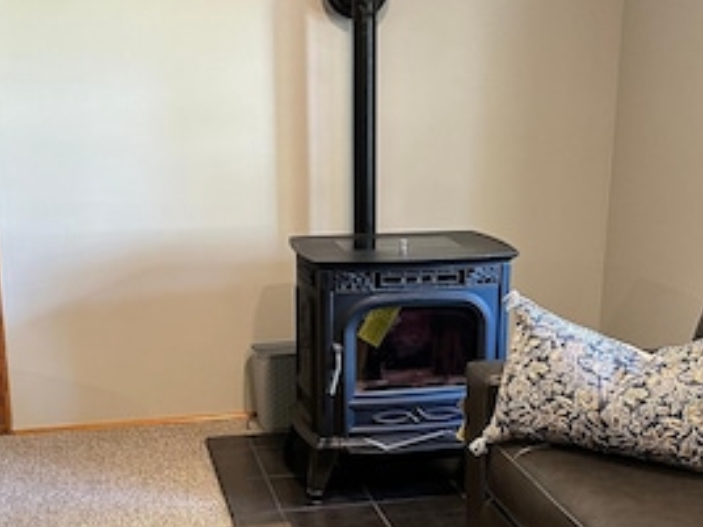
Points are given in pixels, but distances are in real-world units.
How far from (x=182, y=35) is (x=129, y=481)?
64.3 inches

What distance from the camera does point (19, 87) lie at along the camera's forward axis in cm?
428

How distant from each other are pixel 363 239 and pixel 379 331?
1.32 feet

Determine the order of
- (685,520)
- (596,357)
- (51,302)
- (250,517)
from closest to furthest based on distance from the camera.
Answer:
(685,520) → (596,357) → (250,517) → (51,302)

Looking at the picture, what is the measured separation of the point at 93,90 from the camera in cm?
434

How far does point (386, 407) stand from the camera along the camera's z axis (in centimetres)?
385

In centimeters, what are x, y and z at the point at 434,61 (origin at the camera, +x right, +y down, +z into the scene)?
(32, -77, 461)

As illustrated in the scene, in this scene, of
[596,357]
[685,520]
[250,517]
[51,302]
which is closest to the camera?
[685,520]

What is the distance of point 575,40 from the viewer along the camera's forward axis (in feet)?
15.5

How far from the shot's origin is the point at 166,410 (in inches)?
181

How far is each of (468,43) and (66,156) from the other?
159 cm

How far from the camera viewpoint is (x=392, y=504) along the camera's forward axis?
12.4 feet

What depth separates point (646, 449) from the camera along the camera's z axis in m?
2.70

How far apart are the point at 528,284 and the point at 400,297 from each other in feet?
4.00

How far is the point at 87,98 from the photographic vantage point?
14.2ft

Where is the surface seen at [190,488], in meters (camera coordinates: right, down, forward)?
(-0.55, 0.77, 3.91)

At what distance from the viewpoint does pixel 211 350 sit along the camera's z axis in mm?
4590

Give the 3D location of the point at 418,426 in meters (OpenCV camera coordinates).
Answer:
(0.23, 0.55, 3.89)

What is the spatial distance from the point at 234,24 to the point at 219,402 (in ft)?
4.75

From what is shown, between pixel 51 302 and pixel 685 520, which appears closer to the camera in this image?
pixel 685 520

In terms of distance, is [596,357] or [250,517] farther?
[250,517]

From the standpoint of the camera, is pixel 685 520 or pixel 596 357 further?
pixel 596 357

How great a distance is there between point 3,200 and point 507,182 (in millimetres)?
1955
